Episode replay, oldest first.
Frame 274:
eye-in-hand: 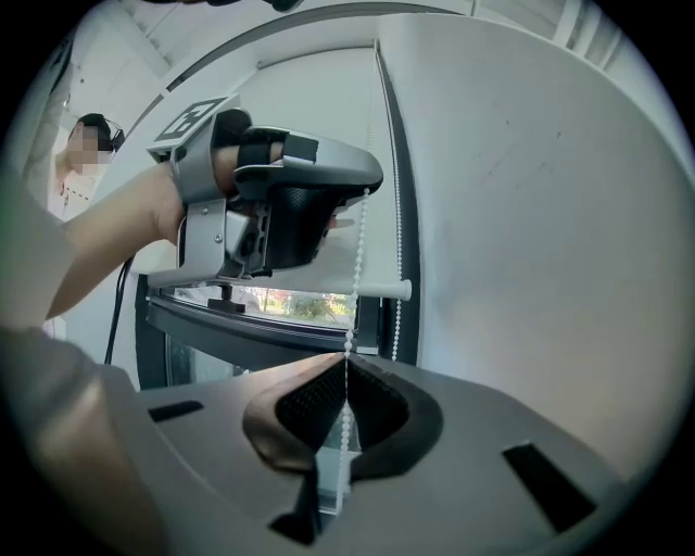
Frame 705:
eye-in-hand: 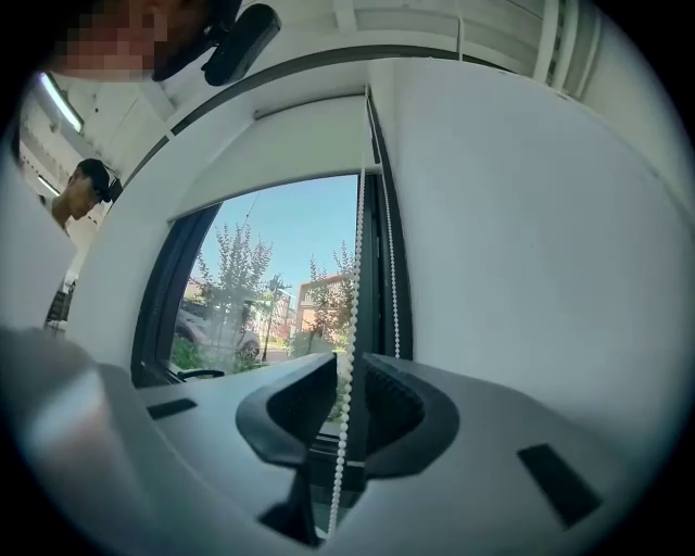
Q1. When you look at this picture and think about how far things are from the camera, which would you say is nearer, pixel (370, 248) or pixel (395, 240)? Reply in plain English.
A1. I'd say pixel (395, 240).

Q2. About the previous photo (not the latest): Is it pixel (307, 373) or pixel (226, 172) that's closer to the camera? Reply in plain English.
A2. I'd say pixel (307, 373).

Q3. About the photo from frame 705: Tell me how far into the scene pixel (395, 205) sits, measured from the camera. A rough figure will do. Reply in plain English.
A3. Approximately 0.28 m.

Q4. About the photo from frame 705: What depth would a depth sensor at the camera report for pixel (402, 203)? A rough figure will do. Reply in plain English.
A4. Approximately 0.26 m.

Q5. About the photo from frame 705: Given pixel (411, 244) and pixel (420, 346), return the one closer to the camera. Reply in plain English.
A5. Pixel (420, 346) is closer to the camera.

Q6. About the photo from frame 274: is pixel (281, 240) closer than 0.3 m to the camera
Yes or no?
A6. yes

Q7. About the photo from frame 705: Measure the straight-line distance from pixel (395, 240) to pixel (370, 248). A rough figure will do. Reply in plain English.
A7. 0.06 m or so.

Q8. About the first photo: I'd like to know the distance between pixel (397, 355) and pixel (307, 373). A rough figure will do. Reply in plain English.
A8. Straight line: 0.16 m.

